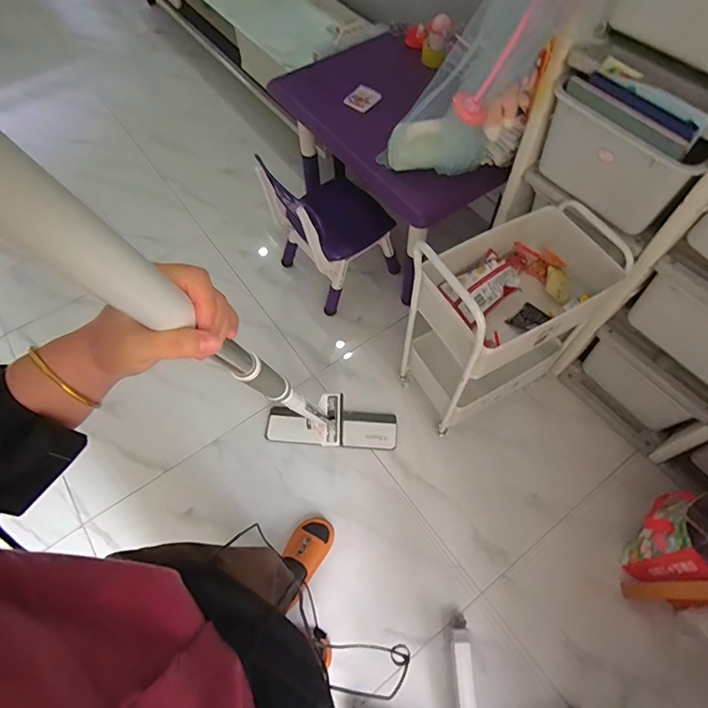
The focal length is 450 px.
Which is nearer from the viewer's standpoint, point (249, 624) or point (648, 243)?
point (249, 624)

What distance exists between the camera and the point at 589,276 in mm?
1120

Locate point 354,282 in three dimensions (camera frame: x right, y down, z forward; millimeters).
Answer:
(1, -258, 1611)

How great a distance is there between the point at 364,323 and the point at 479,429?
1.724ft

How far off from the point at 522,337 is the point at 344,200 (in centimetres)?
84.5

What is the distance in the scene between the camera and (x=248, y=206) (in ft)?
6.077

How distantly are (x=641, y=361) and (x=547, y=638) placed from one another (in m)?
0.768

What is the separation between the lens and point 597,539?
48.29 inches

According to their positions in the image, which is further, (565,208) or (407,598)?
(407,598)

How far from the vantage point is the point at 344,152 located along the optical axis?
1693 millimetres

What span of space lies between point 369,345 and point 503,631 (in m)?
0.904

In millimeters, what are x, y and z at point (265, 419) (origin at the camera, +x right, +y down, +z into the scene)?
(-278, 204, 1409)

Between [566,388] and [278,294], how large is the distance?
1.059 m

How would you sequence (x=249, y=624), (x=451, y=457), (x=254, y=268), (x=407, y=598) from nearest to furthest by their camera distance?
(x=249, y=624)
(x=407, y=598)
(x=451, y=457)
(x=254, y=268)

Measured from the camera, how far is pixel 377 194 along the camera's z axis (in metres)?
1.730

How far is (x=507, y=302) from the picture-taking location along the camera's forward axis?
110.3 cm

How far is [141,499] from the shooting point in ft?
4.319

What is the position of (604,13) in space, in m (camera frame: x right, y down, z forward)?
(0.436, -0.592, 0.780)

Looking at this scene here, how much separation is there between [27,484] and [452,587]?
3.786ft

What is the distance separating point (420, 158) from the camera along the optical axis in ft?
3.815

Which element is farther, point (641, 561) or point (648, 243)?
point (641, 561)

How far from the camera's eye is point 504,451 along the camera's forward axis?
4.497 ft

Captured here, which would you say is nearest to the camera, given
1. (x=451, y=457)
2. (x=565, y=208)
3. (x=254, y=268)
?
(x=565, y=208)
